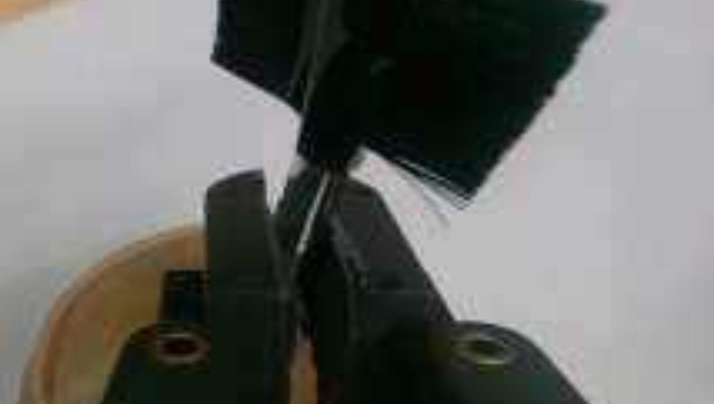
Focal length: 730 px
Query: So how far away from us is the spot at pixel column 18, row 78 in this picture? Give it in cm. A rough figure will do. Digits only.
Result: 27
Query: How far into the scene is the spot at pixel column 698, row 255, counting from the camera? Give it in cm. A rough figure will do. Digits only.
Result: 33
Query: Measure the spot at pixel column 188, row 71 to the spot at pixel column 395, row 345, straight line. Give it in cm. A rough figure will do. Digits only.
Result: 24
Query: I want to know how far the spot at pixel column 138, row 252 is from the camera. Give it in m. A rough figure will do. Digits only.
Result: 0.16
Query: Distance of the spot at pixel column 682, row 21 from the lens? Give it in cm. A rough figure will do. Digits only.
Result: 41
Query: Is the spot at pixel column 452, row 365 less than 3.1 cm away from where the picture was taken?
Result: No
